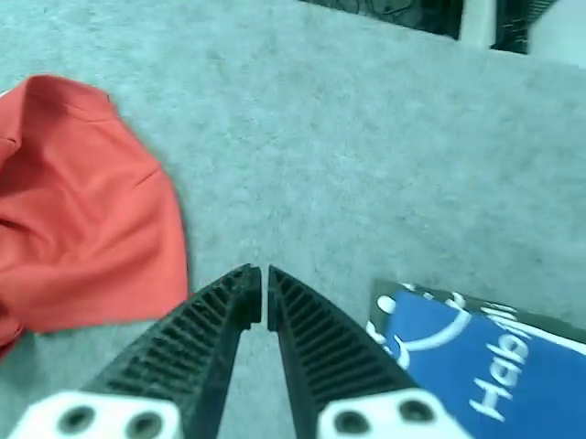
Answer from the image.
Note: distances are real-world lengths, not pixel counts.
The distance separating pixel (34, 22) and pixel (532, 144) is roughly 0.413m.
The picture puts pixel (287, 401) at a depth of 0.287m.
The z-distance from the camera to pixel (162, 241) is 0.305m.
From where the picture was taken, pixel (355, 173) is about 0.324m away.
